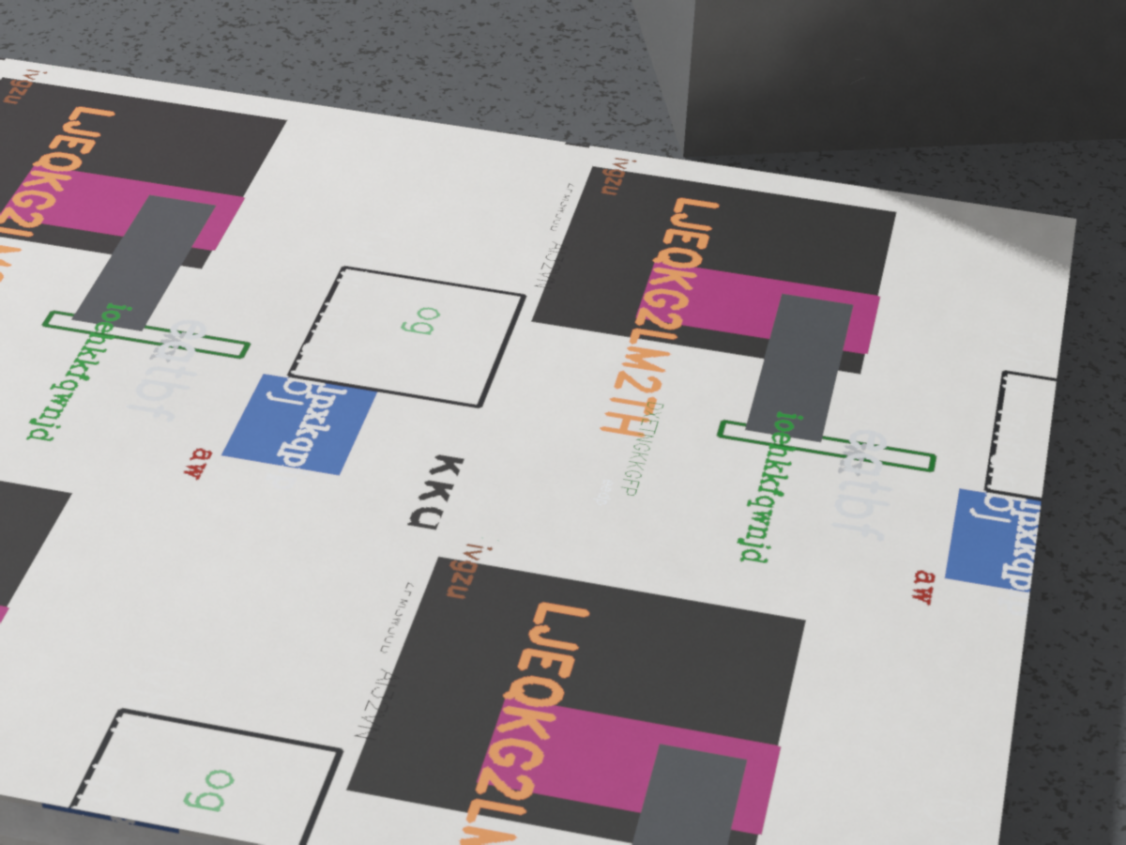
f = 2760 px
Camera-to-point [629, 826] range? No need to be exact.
14 inches
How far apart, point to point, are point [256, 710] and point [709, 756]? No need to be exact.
2 inches
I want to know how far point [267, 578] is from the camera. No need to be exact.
15 inches
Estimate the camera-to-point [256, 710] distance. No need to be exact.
14 inches
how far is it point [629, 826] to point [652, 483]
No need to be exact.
3 inches
